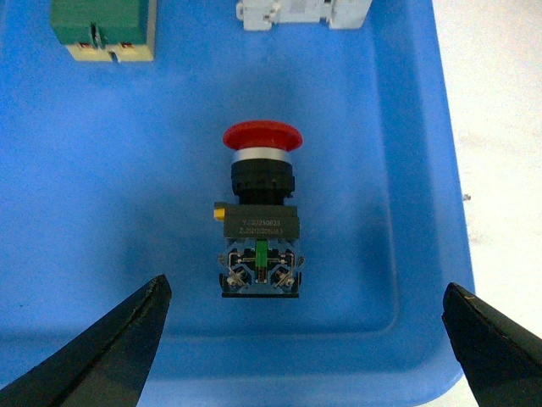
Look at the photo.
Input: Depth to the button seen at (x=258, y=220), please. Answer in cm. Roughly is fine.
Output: 14 centimeters
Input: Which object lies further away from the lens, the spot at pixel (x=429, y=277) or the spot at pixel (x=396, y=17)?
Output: The spot at pixel (x=396, y=17)
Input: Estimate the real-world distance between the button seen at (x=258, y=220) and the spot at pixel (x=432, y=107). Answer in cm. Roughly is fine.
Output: 10 centimeters
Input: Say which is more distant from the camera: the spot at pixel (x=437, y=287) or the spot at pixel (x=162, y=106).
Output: The spot at pixel (x=162, y=106)
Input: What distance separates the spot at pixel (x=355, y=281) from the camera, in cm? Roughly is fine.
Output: 17 centimeters
